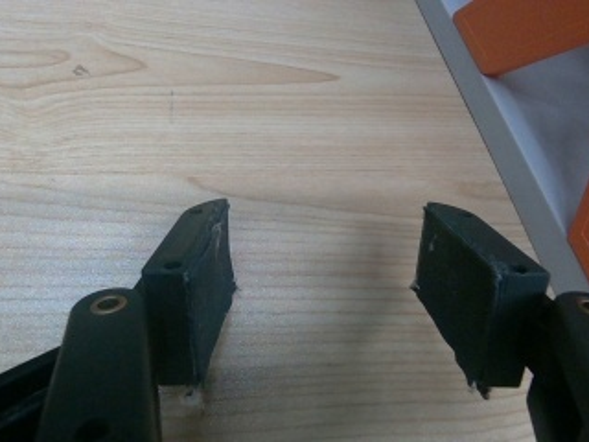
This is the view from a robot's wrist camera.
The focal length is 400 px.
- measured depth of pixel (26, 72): 13.2 cm.
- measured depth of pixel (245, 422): 9.2 cm.
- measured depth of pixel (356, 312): 11.1 cm.
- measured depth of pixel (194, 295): 7.1 cm.
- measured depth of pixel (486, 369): 7.5 cm.
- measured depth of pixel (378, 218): 12.8 cm.
